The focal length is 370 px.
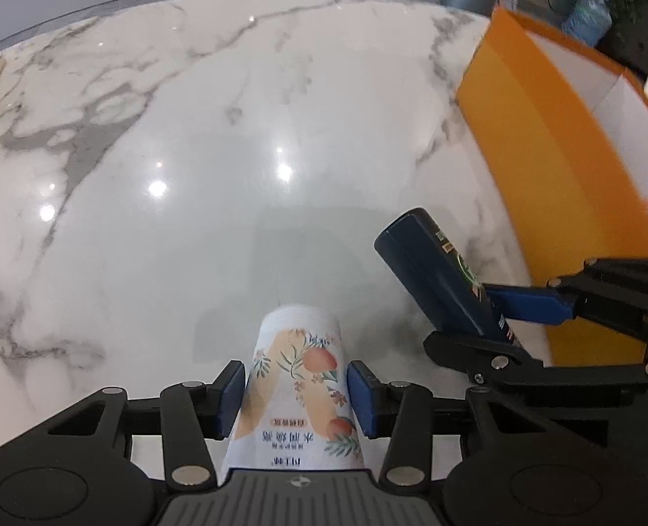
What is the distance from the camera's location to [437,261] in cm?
16.1

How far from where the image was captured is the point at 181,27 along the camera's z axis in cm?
33.2

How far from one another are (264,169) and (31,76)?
12.90 inches

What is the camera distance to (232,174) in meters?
0.25

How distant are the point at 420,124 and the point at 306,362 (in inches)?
9.90

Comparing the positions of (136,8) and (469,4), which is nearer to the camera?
(136,8)

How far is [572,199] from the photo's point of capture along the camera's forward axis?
0.661 feet

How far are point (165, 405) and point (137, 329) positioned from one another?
12.4cm

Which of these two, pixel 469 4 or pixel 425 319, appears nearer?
pixel 425 319

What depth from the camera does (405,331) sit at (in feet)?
0.72

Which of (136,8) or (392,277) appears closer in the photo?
(392,277)

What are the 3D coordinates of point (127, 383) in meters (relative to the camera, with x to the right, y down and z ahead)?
(-0.110, 0.067, 0.177)

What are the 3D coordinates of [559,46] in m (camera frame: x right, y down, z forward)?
(0.239, -0.219, 0.262)

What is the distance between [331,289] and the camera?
8.75 inches

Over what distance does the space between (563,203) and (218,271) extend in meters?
0.23

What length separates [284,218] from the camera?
238mm

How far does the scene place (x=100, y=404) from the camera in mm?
80

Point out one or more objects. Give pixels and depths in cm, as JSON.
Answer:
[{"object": "marble table", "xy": [200, 151], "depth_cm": 25.3}, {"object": "orange box", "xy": [558, 160], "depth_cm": 21.0}]
